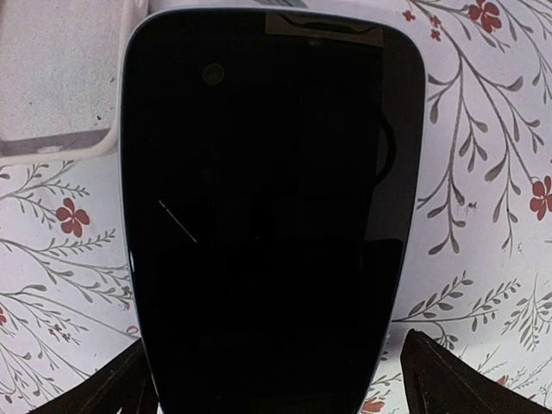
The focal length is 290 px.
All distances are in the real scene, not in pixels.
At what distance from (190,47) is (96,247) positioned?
7.1 centimetres

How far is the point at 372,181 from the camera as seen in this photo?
0.250 ft

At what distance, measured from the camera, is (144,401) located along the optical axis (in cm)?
8.0

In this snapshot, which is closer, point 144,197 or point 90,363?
point 144,197

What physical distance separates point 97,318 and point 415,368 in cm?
12.0

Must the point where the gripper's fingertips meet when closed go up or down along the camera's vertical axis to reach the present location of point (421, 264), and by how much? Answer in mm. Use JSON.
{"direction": "up", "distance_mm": 32}

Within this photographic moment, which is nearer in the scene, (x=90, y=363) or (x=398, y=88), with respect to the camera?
(x=398, y=88)

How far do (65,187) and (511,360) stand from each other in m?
0.22

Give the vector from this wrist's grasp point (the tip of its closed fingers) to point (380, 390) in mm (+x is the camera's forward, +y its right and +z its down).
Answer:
(10, 43, 27)

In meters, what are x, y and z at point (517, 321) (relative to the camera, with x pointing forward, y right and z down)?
(0.099, 0.114, 0.055)

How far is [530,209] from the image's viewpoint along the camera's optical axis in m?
0.09

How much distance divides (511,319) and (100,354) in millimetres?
183

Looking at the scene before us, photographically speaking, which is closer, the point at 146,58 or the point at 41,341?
the point at 146,58

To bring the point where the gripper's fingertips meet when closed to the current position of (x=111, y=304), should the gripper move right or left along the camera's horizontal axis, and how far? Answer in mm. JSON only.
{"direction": "left", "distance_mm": 62}

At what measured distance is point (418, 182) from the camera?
0.08m

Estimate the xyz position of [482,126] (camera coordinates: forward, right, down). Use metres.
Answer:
(0.080, 0.069, -0.027)

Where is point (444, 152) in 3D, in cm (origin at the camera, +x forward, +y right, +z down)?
(8.2, 5.3, -1.7)

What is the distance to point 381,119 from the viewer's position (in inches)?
2.85

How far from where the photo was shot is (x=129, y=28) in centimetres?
7.2

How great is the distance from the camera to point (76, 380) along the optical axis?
102mm

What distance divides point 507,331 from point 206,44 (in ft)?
0.54

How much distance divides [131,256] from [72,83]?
61 mm

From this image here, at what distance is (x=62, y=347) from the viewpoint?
9.7 cm

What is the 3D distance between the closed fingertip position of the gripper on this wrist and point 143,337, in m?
0.05

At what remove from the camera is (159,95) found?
6.5 cm
